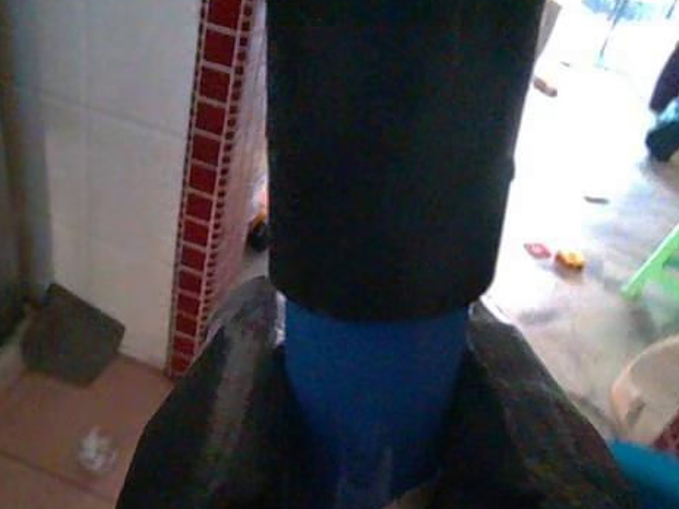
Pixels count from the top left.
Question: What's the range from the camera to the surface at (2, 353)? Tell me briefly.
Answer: 37.8 in, roughly.

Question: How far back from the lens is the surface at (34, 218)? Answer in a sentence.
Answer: It's 40.1 in away.

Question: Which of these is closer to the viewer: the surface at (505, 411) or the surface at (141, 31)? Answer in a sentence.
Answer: It's the surface at (505, 411).

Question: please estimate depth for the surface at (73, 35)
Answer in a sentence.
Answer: That's 33.3 in.

